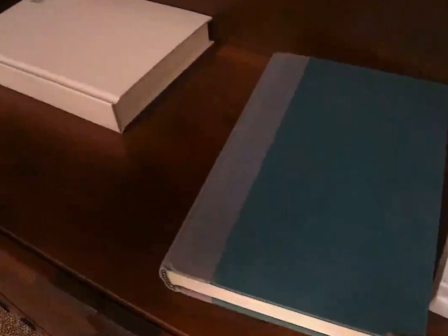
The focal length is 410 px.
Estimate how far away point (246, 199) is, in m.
0.278
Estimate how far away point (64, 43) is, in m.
0.385
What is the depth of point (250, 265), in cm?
25.0
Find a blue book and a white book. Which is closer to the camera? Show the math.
Blue book: pixel (310, 229), depth ≈ 26.4 cm
White book: pixel (96, 55), depth ≈ 37.2 cm
Compare the depths: 26.4 < 37.2
Closer to the camera: blue book
